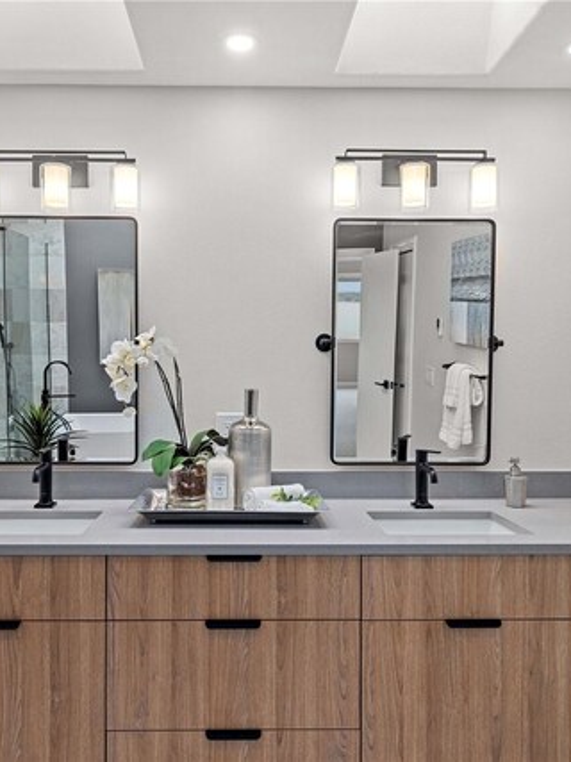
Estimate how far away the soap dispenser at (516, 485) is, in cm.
236.3
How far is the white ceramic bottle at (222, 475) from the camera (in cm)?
211.5
